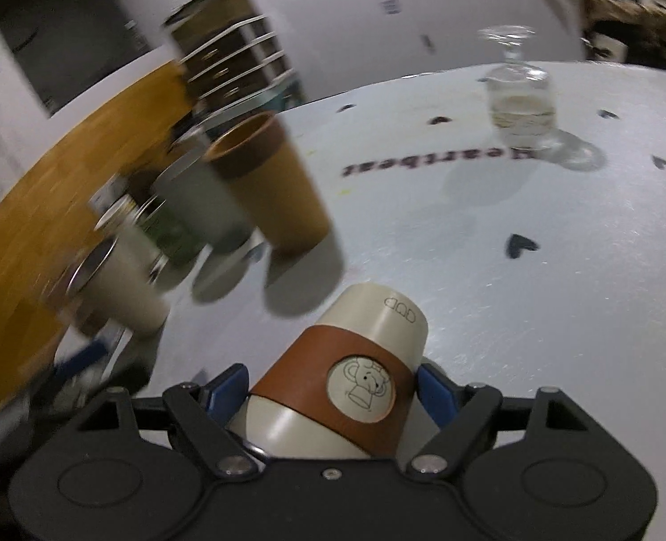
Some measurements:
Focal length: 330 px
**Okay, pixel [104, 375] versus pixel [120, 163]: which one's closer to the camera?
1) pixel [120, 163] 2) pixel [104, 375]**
2)

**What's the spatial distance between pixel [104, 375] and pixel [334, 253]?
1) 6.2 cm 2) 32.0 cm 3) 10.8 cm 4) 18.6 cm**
2)

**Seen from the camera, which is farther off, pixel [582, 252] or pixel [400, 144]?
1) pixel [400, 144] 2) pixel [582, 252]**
1)

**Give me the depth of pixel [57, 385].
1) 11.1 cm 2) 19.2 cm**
2)

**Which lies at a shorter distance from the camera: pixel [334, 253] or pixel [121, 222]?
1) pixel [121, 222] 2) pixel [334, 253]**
2)

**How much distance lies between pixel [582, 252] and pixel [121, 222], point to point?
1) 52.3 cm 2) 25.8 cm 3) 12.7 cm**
1)

